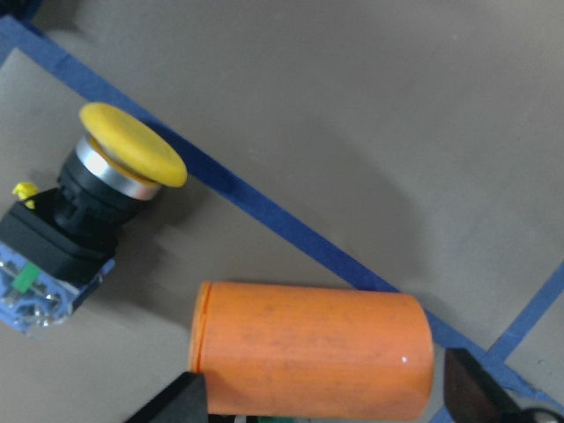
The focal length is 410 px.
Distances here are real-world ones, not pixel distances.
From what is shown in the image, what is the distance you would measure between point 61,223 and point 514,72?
18.0cm

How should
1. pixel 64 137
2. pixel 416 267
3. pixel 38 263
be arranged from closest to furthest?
pixel 38 263 < pixel 64 137 < pixel 416 267

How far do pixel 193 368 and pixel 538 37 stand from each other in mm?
183

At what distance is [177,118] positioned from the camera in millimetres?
157

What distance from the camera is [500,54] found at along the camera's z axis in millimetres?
164

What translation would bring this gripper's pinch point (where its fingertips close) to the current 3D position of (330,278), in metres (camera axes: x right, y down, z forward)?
(0.007, -0.029, 0.015)

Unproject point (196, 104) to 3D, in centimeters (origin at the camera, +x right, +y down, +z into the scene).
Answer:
(-3.4, -4.2, 15.7)

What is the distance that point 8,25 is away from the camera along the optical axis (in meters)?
0.145

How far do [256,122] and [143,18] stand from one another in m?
0.055

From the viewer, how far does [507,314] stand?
18.6 centimetres

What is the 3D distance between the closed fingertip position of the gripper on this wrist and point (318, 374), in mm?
27

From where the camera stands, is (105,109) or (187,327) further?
(187,327)

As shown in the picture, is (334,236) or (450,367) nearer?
(450,367)

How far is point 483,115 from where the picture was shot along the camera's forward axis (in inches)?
6.61

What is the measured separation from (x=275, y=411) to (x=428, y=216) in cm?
9.9

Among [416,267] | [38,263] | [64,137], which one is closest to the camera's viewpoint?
[38,263]

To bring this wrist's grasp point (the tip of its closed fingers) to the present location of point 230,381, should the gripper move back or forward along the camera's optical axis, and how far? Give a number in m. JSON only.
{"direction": "back", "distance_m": 0.027}

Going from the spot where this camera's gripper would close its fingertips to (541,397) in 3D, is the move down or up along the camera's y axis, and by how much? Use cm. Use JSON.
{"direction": "down", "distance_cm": 3.1}

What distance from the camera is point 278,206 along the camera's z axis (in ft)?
0.548

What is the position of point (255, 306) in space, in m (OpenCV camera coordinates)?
(-0.010, 0.032, 0.142)

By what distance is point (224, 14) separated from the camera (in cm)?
15.2

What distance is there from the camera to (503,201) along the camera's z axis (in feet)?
0.576

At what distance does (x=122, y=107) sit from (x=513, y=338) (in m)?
0.197

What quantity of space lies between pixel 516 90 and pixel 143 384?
0.200 m

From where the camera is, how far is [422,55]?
0.161 metres

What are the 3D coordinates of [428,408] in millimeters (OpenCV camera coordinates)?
(68, 91, 191)
